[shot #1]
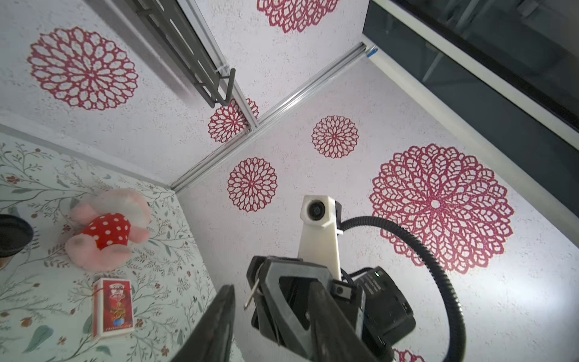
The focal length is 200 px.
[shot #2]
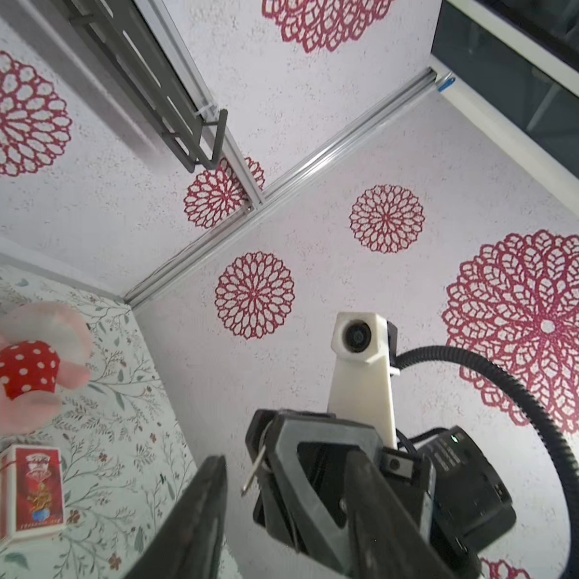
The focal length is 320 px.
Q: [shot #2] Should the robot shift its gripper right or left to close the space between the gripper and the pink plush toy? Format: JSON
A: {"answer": "left"}
